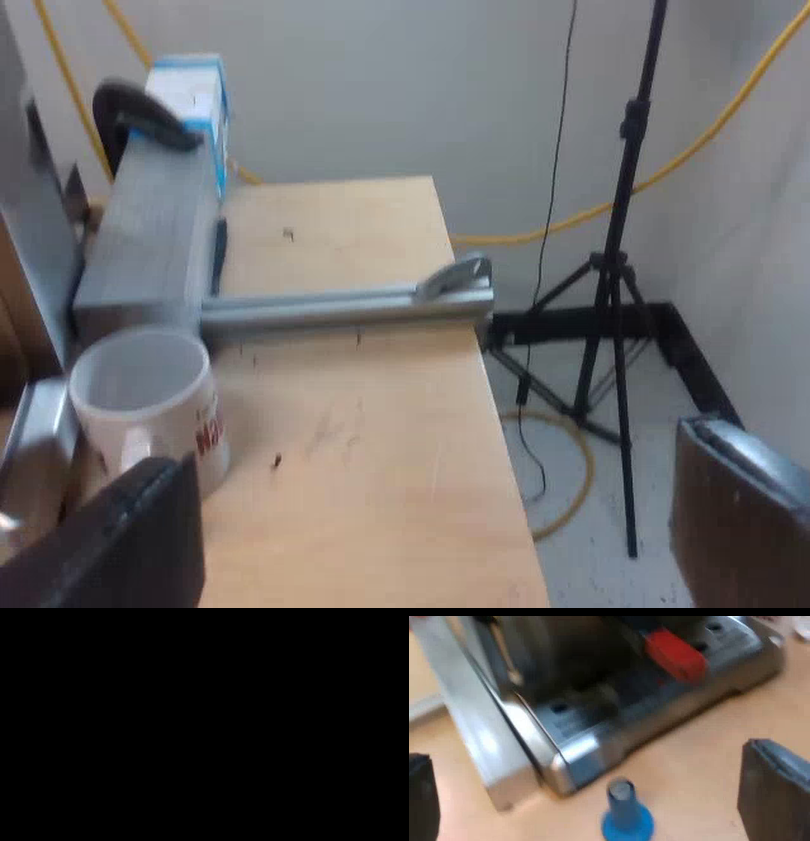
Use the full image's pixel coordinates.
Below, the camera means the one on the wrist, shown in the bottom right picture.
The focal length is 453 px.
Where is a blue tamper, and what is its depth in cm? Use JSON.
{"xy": [627, 817], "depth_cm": 41.1}
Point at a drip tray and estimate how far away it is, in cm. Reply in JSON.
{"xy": [660, 695], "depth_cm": 49.7}
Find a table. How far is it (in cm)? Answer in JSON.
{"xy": [720, 743], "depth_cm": 50.4}
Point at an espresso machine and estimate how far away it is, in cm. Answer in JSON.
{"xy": [555, 623], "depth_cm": 51.7}
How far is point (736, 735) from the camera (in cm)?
50.9
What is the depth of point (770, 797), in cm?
10.2
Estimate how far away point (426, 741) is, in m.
0.586
